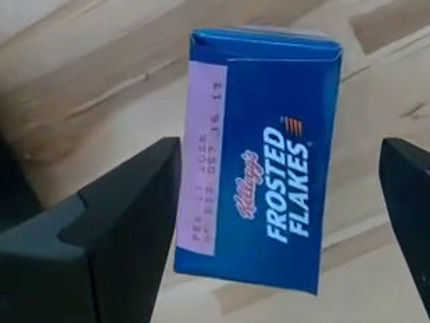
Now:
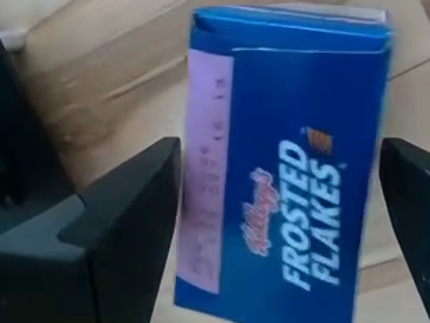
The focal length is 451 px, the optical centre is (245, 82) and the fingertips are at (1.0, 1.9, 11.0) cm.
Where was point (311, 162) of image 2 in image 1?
[287, 142]
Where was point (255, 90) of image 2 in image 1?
[245, 90]
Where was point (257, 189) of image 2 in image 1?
[246, 166]
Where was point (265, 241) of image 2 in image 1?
[252, 207]
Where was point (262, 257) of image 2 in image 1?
[250, 220]
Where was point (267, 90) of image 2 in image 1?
[253, 90]
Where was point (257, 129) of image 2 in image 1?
[246, 120]
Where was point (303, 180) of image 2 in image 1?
[281, 157]
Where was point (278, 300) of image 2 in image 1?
[262, 253]
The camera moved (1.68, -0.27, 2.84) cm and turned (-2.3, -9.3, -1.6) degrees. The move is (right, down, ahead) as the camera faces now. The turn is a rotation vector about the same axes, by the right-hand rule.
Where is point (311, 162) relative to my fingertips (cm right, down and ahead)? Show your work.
Same point in image 1: (287, 142)
Lens distortion: small
With the camera's turn undone = (287, 142) rotated by (2.3, 9.3, 1.6) degrees = (361, 127)
Disparity in x = 361 - 311 = 50 px
Pixels from centre = 361 - 245 = 116 px
Depth = (focal length · move right - pixels from centre · move ahead) / disparity = (451 · 1.68 - 116 · 2.84) / 50 = (757.68 - 329.44) / 50 = 428.24 / 50 = 8.6 cm
Right of the camera = (x - centre x) · depth / focal length = (311 - 245) · 8.6 / 451 = 1.3 cm
Down from the camera = (y - centre y) · depth / focal length = (162 - 82) · 8.6 / 451 = 1.5 cm
From the fingertips = (right, down, depth) - fingertips = (1.3, 1.5, 8.6) - (1.0, 1.9, 11.0) = (0.3, -0.4, -2.4) cm
Is that point where the fingertips would close? maybe
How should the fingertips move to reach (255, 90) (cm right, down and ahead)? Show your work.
Same point in image 1: (245, 90)
Lens distortion: small
With the camera's turn undone = (245, 90) rotated by (2.3, 9.3, 1.6) degrees = (319, 73)
Disparity in x = 319 - 255 = 64 px
Pixels from centre = 319 - 245 = 74 px
Depth = (focal length · move right - pixels from centre · move ahead) / disparity = (451 · 1.68 - 74 · 2.84) / 64 = (757.68 - 210.16) / 64 = 547.52 / 64 = 8.6 cm
Right of the camera = (x - centre x) · depth / focal length = (255 - 245) · 8.6 / 451 = 0.2 cm
Down from the camera = (y - centre y) · depth / focal length = (90 - 82) · 8.6 / 451 = 0.2 cm
From the fingertips = (right, down, depth) - fingertips = (0.2, 0.2, 8.6) - (1.0, 1.9, 11.0) = (-0.8, -1.7, -2.4) cm
Is that point where the fingertips would close? no
